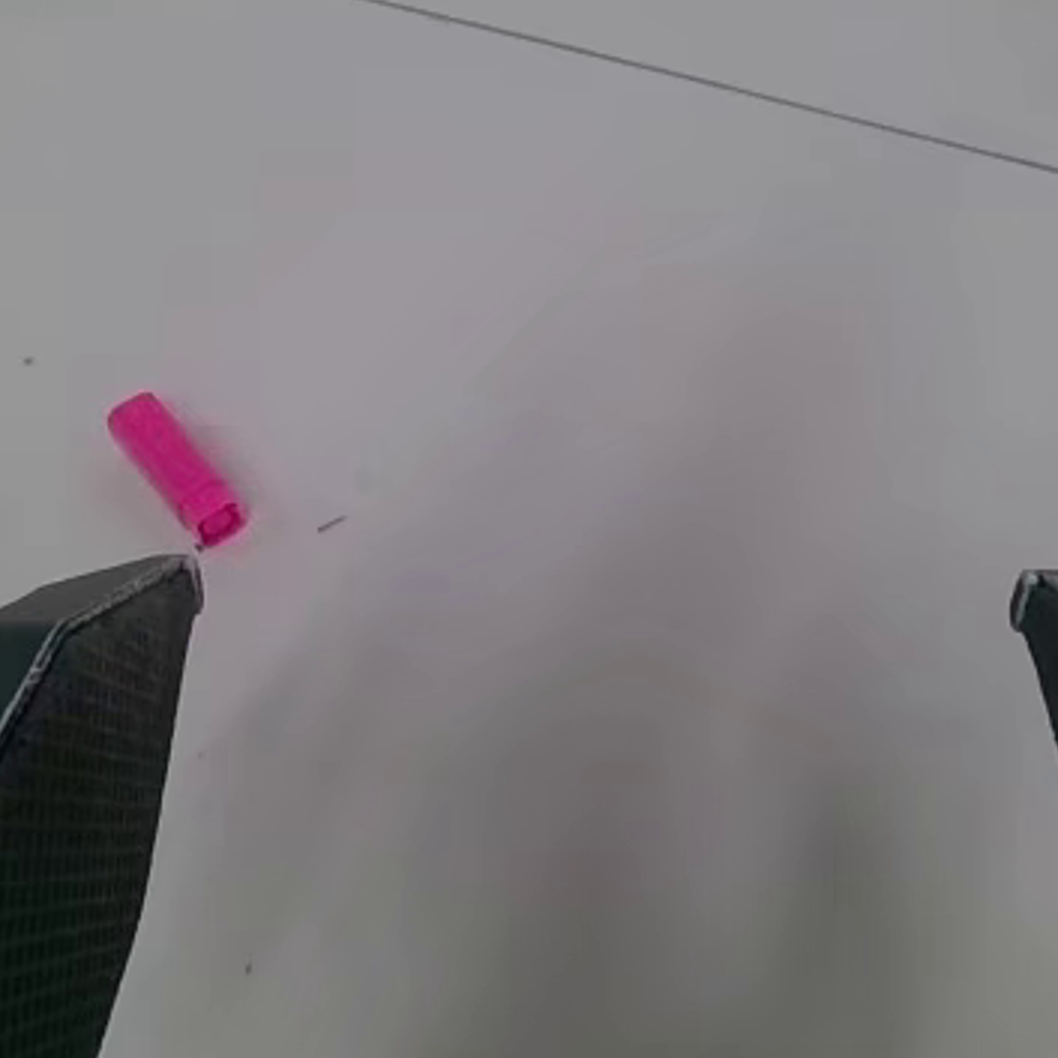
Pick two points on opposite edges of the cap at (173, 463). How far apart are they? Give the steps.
True span ≈ 3.0 cm
Edges: (124, 399), (230, 536)
Span in pixels = sqrt((230 - 124)^2 + (536 - 399)^2) = 173 px
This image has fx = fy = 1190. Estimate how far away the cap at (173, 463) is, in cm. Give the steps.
Depth = focal length * true span / span in pixels = 1190 * 3.0 / 173 = 20.6 cm
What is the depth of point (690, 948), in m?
0.15
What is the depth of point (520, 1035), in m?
0.15
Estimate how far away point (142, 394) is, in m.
0.20
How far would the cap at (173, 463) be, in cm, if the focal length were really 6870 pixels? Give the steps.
Depth = focal length * true span / span in pixels = 6870 * 3.0 / 173 = 119.1 cm
